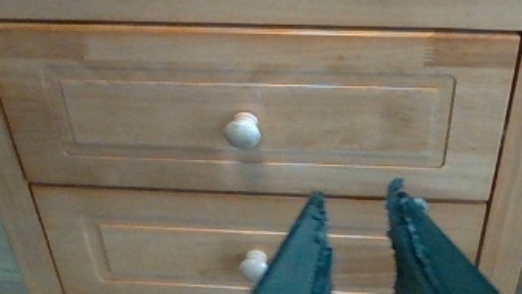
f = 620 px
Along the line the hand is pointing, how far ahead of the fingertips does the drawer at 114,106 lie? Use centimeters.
29.8 cm along the approach axis.
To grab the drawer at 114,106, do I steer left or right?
Left for the drawer at 114,106.
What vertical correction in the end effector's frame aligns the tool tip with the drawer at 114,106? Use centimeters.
Move 17.9 cm down.
